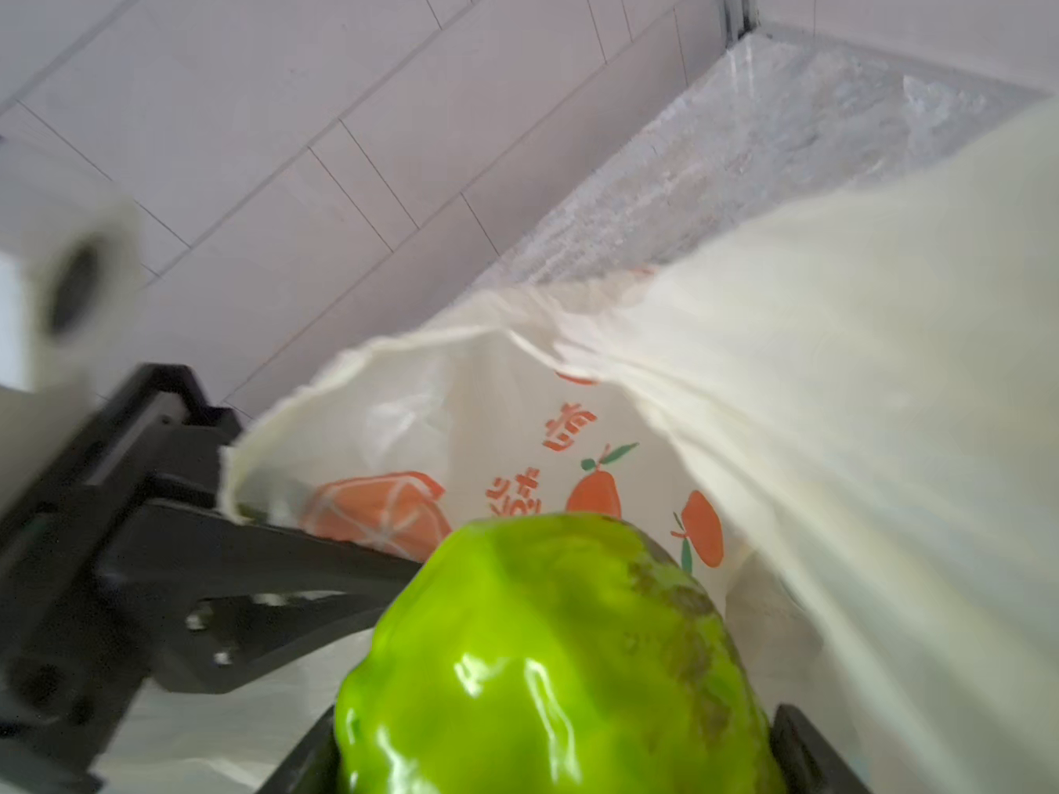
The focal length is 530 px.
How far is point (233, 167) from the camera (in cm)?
46.7
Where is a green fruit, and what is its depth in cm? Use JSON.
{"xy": [553, 727], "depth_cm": 6.5}
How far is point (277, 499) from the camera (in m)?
0.148
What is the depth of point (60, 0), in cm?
36.4
